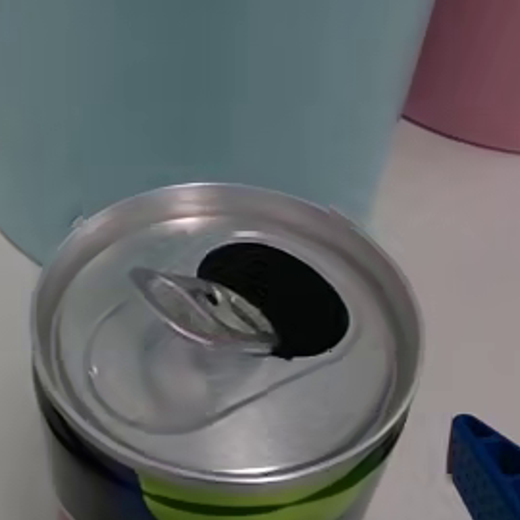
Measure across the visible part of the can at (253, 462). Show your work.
Actual span: about 4.3 cm
Opposite edges: (51, 462), (384, 462)
Span in the image = 384 - 51 = 333 px
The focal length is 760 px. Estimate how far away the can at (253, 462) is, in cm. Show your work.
Depth = focal length * actual span / span in the image = 760 * 4.3 / 333 = 9.8 cm
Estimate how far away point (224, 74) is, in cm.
18.6
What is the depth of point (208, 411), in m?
0.091
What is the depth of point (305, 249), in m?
0.114
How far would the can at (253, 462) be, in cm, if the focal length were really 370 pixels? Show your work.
Depth = focal length * actual span / span in the image = 370 * 4.3 / 333 = 4.8 cm
